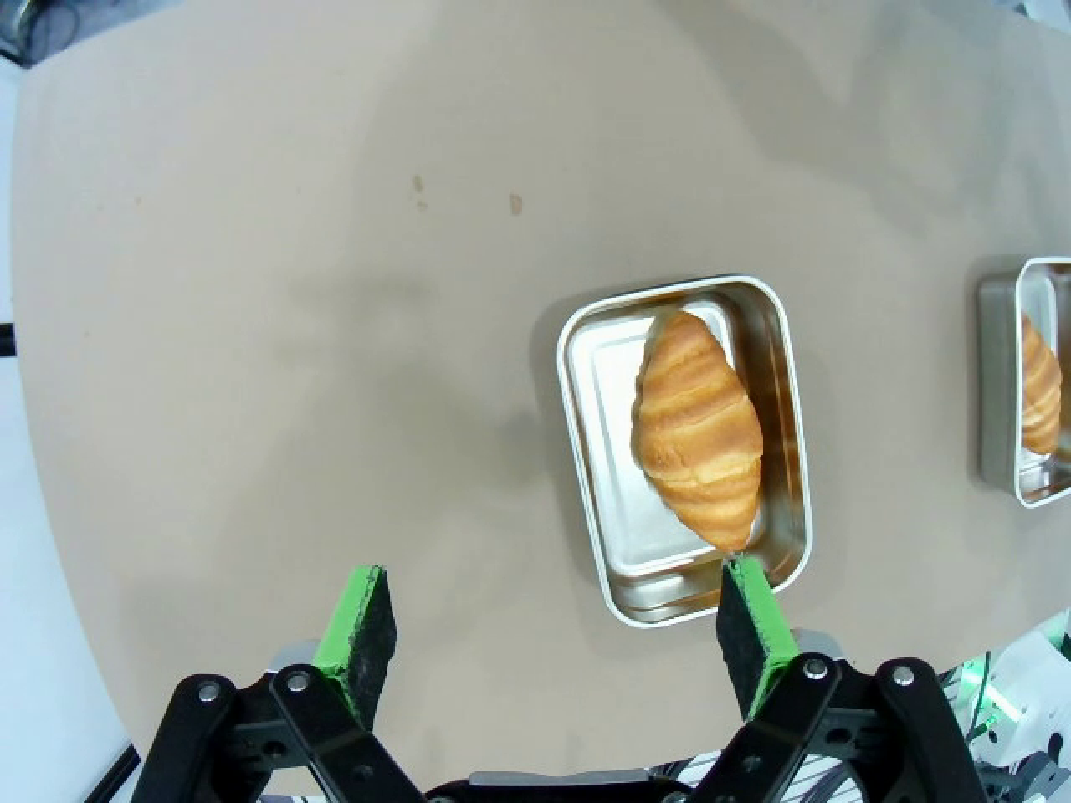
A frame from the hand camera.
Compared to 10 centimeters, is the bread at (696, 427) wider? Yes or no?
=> no
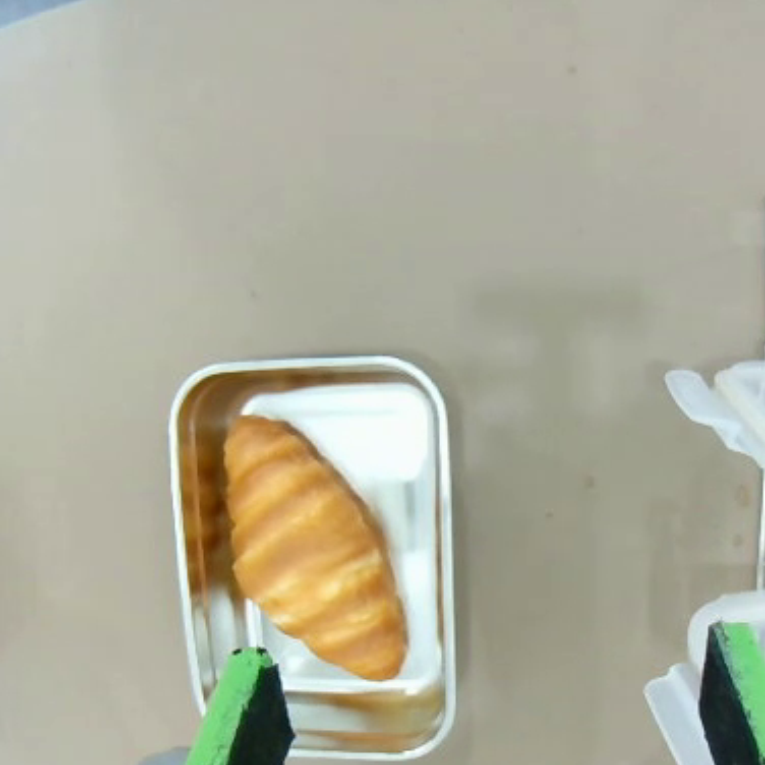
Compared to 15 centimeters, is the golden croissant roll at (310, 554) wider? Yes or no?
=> no
